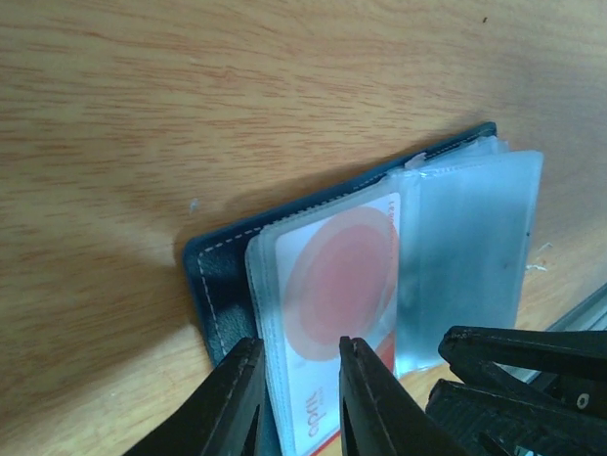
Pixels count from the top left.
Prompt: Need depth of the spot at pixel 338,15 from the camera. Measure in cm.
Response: Roughly 11.0 centimeters from the viewpoint.

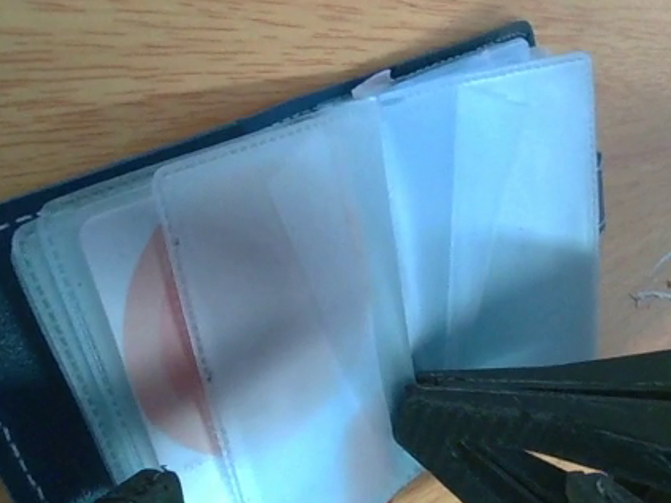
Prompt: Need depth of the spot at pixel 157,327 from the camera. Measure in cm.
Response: Roughly 10.0 centimeters from the viewpoint.

